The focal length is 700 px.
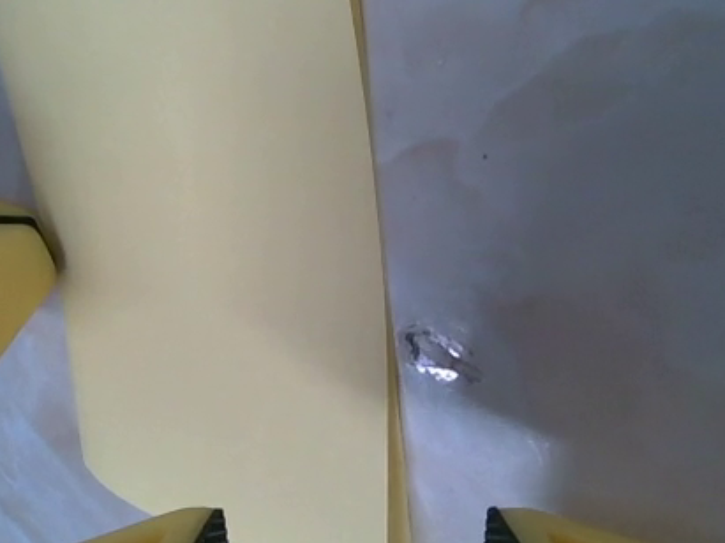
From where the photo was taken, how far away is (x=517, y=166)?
0.285ft

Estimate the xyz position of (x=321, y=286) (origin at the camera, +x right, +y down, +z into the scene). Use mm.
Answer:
(-7, 2, 113)

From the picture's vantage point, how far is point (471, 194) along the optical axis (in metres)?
0.092

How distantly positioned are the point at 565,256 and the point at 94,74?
9.9 centimetres

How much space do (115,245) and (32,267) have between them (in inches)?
0.88

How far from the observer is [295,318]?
0.391 feet

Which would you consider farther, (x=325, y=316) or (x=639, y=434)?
(x=325, y=316)

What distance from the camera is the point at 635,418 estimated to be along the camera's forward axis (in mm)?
86

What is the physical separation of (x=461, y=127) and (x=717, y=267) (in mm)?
35

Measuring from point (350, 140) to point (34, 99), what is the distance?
88mm

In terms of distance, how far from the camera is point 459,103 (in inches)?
3.52

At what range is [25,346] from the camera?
188 millimetres

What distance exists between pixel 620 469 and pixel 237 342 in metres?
0.071

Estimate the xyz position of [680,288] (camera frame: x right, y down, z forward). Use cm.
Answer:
(3.6, 0.2, 7.9)

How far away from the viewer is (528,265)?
9.0 centimetres

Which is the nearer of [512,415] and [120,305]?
[512,415]

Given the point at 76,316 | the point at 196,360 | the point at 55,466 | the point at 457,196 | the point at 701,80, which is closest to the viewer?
the point at 701,80

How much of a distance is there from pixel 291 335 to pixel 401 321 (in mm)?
24

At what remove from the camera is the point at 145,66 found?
4.92 inches

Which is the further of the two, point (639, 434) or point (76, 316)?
point (76, 316)

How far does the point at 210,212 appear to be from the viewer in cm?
12.5

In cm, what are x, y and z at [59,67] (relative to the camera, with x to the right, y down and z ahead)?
(-6.3, -4.2, 14.2)

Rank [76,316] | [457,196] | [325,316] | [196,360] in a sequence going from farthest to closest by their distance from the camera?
1. [76,316]
2. [196,360]
3. [325,316]
4. [457,196]
